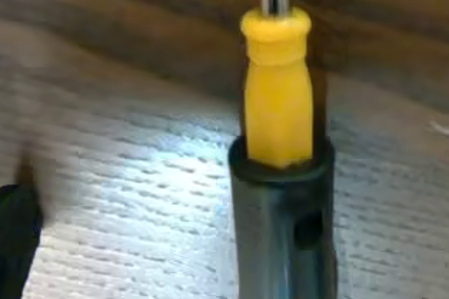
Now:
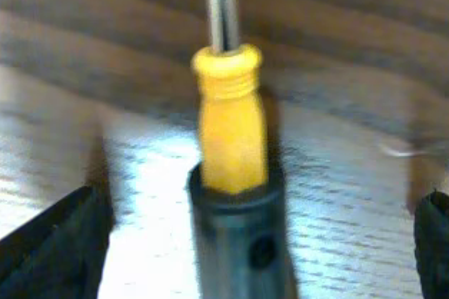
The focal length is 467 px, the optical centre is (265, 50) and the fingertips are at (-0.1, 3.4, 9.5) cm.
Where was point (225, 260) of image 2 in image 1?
[268, 236]
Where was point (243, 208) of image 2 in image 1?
[290, 182]
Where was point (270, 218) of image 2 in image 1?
[318, 194]
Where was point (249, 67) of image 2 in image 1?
[299, 33]
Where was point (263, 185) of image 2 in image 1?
[311, 159]
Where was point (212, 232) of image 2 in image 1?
[254, 206]
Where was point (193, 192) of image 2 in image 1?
[233, 164]
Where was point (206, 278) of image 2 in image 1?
[243, 255]
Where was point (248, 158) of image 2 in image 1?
[296, 129]
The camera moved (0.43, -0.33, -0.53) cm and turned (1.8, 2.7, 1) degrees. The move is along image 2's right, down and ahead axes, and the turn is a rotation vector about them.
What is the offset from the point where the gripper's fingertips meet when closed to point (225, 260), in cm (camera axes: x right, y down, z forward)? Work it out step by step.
In image 1: (268, 236)
Lens distortion: small
Without the rotation = (268, 236) rotated by (-1.8, -2.7, -1) degrees = (249, 253)
Disparity in x = 249 - 225 = 24 px
Pixels from centre = 249 - 265 = -16 px
Depth = (focal length * move right - pixels from centre * move ahead) / disparity = (467 * 0.43 - (-16) * (-0.53)) / 24 = (200.81 - 8.48) / 24 = 192.33 / 24 = 8.0 cm
Right of the camera = (x - centre x) * depth / focal length = (225 - 265) * 8.0 / 467 = -0.7 cm
Down from the camera = (y - centre y) * depth / focal length = (260 - 50) * 8.0 / 467 = 3.6 cm
Offset = (right, down, depth) - fingertips = (-0.7, 3.6, 8.0) - (-0.1, 3.4, 9.5) = (-0.6, 0.2, -1.5) cm
Would the fingertips close on that exact spot? yes
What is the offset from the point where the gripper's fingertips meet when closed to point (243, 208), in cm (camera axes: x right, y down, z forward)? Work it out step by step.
In image 1: (290, 182)
Lens distortion: small
Without the rotation = (290, 182) rotated by (-1.8, -2.7, -1) degrees = (271, 198)
Disparity in x = 271 - 243 = 28 px
Pixels from centre = 271 - 265 = 6 px
Depth = (focal length * move right - pixels from centre * move ahead) / disparity = (467 * 0.43 - 6 * (-0.53)) / 28 = (200.81 - (-3.18)) / 28 = 203.99 / 28 = 7.3 cm
Right of the camera = (x - centre x) * depth / focal length = (243 - 265) * 7.3 / 467 = -0.3 cm
Down from the camera = (y - centre y) * depth / focal length = (208 - 50) * 7.3 / 467 = 2.5 cm
Offset = (right, down, depth) - fingertips = (-0.3, 2.5, 7.3) - (-0.1, 3.4, 9.5) = (-0.2, -0.9, -2.2) cm
Would the fingertips close on that exact spot? maybe
